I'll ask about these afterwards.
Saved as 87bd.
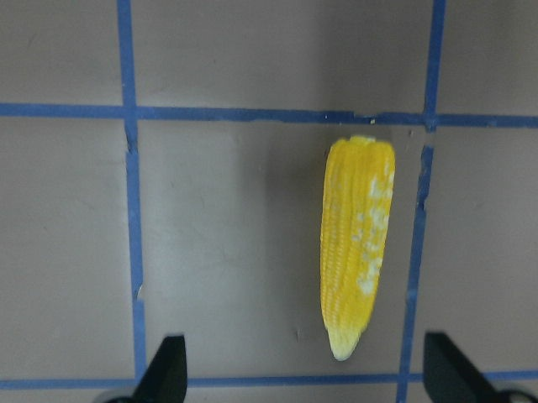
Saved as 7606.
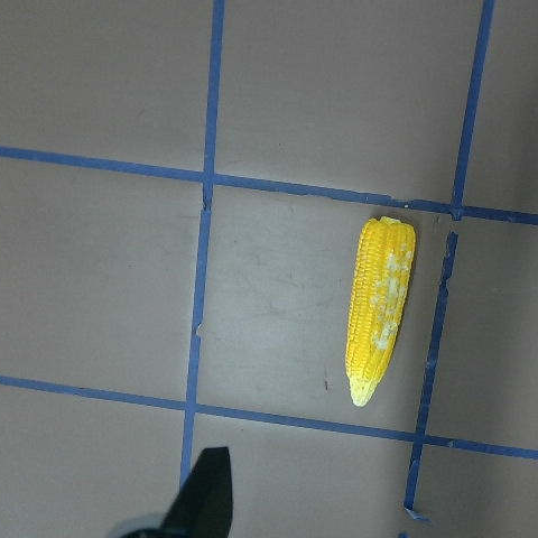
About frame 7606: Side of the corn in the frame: right.
